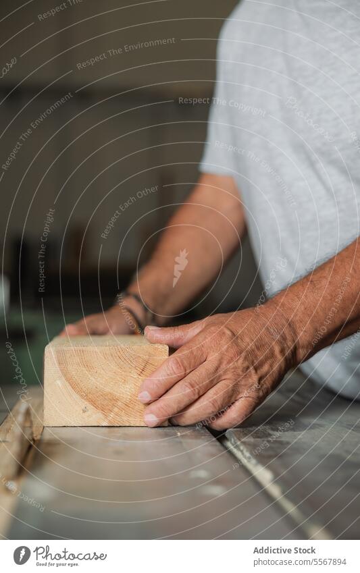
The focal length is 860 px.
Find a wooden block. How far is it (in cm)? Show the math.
Location: (98, 379)
Edges: (44, 399), (168, 352)
Size in the image = sqrt((168 - 44)^2 + (399 - 352)^2) = 133 px
Real size: about 15.0 cm
Distance = focal length * real size / size in the image = 860 * 15.0 / 133 = 97.0 cm
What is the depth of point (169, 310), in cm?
132.1
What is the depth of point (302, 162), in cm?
139.8
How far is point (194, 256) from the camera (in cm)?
139.4
